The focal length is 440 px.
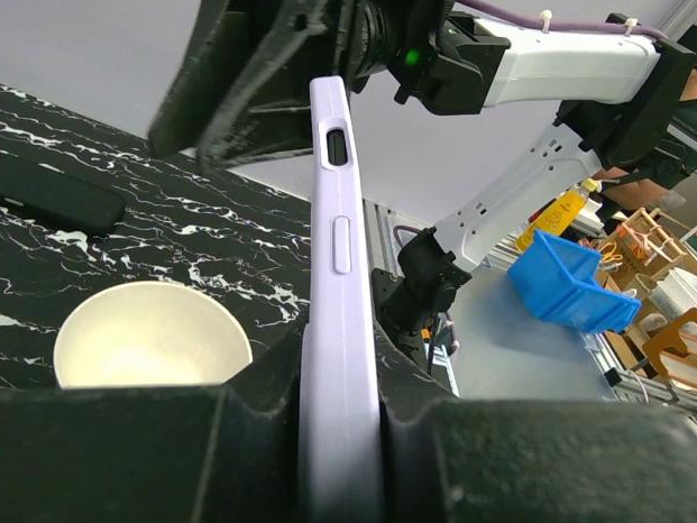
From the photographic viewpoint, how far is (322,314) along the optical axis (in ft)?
0.27

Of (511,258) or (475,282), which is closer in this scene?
(475,282)

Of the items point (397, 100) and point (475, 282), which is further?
point (475, 282)

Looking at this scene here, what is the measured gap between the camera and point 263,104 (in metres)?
0.20

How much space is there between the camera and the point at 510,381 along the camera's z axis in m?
0.68

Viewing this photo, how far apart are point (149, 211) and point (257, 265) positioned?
15.8cm

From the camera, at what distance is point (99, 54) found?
668mm

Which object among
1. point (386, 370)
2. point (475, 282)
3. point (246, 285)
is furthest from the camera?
point (475, 282)

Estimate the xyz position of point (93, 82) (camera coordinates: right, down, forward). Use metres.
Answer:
(-0.405, -0.285, 0.691)

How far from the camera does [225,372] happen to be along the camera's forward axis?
407 millimetres

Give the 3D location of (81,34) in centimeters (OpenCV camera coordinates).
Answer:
(-39.9, -34.0, 64.9)

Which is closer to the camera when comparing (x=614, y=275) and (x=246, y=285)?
(x=246, y=285)

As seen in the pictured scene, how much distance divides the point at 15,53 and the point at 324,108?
771 mm

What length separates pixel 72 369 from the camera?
34.0 cm

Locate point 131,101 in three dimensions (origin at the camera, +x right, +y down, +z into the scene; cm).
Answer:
(-35.5, -26.2, 71.3)

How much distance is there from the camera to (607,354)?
88.4 centimetres

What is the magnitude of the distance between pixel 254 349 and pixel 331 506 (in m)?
0.45

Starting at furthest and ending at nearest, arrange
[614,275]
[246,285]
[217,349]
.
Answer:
[614,275]
[246,285]
[217,349]

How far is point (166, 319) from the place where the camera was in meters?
0.42

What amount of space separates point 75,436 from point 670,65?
513 millimetres

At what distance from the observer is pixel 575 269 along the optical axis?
96.6cm

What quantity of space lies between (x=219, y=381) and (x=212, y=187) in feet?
1.20

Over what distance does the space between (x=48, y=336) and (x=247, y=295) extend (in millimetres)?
215
